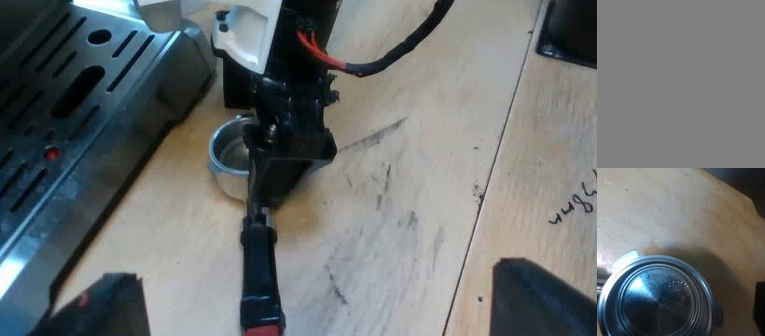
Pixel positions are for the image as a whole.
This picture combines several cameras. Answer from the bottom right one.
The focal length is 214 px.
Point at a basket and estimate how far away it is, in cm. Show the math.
Location: (656, 298)
Opposite edges: (600, 293), (711, 293)
Span in pixels = 711 − 600 = 111 px
Real span ≈ 5.2 cm
Distance = focal length × real span / span in pixels = 214 × 5.2 / 111 = 10.0 cm
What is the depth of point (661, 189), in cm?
13.9
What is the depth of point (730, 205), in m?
0.14
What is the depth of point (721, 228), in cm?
13.7
